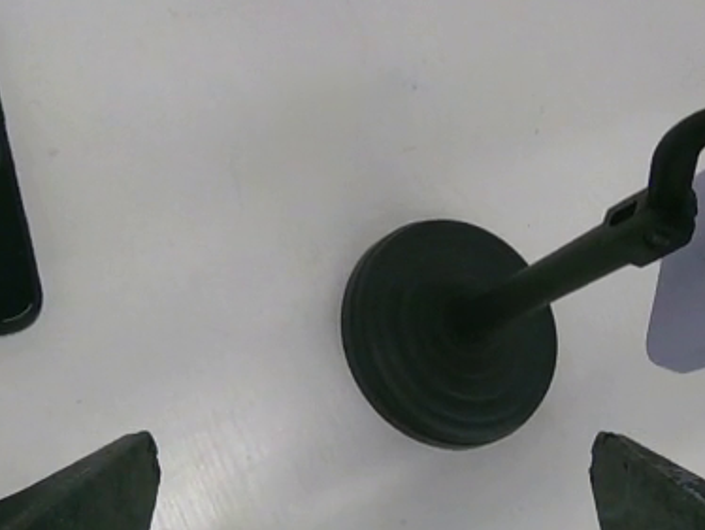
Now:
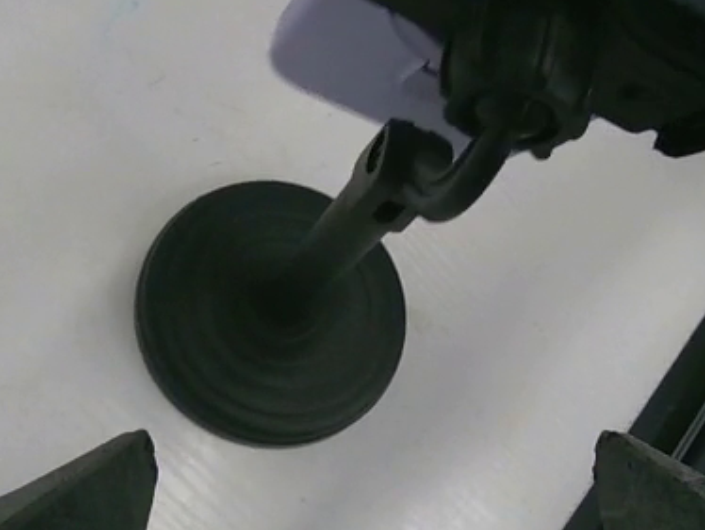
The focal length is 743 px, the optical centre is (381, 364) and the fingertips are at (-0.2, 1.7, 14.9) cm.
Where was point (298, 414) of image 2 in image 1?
[448, 417]
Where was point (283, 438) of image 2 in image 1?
[425, 436]
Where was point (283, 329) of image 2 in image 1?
[461, 343]
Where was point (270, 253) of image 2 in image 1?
[465, 285]
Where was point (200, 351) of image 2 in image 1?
[388, 339]
